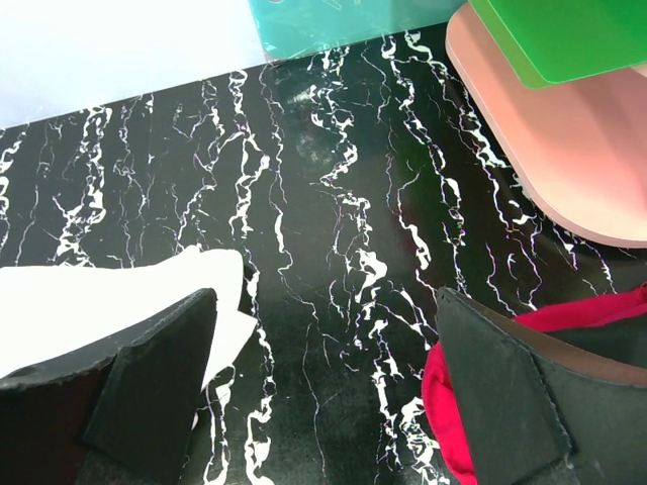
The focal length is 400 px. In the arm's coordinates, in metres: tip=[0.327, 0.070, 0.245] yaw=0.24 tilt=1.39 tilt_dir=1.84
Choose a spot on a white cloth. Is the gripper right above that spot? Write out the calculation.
White cloth: pixel (57, 308)
Spot straight below the gripper: (369, 396)
Offset right in the picture: about -0.335 m
Offset up in the picture: about 0.098 m
Picture right, in the arm's axes = (cos(yaw), sin(yaw)) = (cos(0.24), sin(0.24)) = (0.971, 0.238)
Picture up, in the arm's axes = (-sin(yaw), cos(yaw)) = (-0.238, 0.971)
Move = offset right * picture right + offset up * picture up = -0.335 * (0.971, 0.238) + 0.098 * (-0.238, 0.971) = (-0.349, 0.015) m
Target = tip + move = (0.327, 0.070) + (-0.349, 0.015) = (-0.022, 0.085) m
Length of the move = sqrt((-0.349)^2 + 0.015^2) = 0.349 m
Lined up (within 0.02 m)? 0.349 >= 0.02, so no
